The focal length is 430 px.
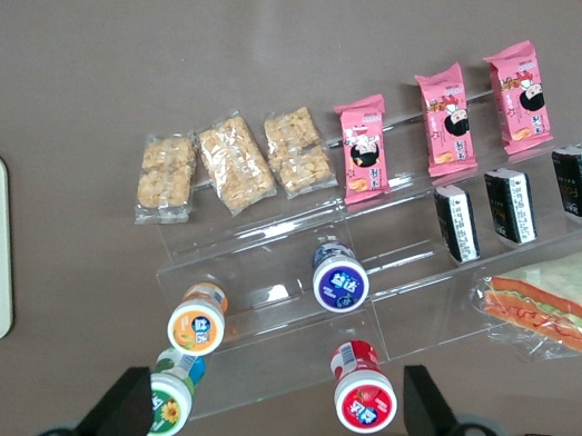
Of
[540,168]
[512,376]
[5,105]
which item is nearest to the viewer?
[540,168]

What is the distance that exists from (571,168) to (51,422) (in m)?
0.76

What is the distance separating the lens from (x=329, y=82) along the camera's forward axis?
55.2cm

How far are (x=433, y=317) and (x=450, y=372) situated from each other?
0.313ft

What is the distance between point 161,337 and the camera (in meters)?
0.61

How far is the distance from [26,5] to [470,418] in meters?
0.83

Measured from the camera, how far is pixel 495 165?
0.52 metres

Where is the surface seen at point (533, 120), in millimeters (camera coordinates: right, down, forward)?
(289, -116, 497)

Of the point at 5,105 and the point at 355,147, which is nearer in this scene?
the point at 355,147

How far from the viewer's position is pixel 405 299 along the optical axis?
59.8cm

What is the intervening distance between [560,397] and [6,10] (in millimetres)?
930

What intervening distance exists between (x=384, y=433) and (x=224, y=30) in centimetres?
61.6

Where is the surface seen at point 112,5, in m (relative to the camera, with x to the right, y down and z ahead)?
(-0.220, -0.263, 0.538)

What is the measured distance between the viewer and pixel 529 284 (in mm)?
389

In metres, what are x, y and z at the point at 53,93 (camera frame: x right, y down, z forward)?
(-0.301, -0.158, 0.556)

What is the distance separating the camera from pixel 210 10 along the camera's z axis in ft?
1.77

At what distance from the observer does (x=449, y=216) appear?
0.44m

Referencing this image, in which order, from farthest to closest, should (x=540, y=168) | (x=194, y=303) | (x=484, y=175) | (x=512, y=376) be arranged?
(x=512, y=376) > (x=540, y=168) > (x=484, y=175) > (x=194, y=303)

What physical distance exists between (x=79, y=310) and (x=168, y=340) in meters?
0.13

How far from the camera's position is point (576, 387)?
626 mm

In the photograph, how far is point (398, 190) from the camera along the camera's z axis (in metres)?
0.57

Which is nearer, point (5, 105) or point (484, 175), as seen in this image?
point (484, 175)

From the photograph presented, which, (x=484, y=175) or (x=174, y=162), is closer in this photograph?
(x=484, y=175)
